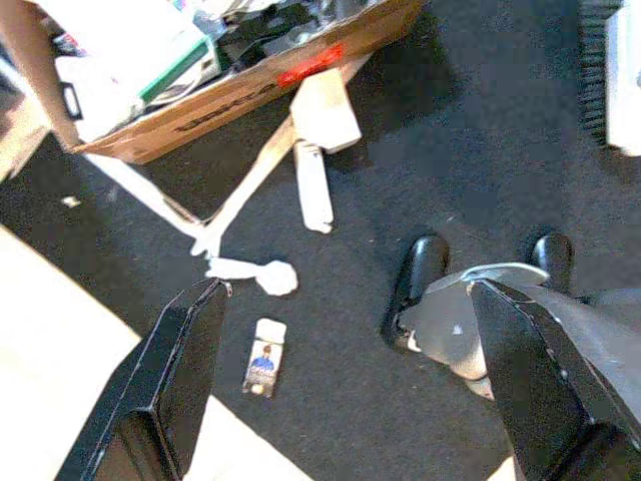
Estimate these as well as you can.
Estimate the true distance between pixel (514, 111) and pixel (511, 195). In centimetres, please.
13.4 centimetres
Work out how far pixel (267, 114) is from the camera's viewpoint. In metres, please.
0.632 metres
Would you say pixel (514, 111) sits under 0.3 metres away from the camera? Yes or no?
No
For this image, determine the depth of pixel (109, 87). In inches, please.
19.8 inches
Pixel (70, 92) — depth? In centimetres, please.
49.7 centimetres
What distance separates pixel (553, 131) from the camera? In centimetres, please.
64.9 centimetres
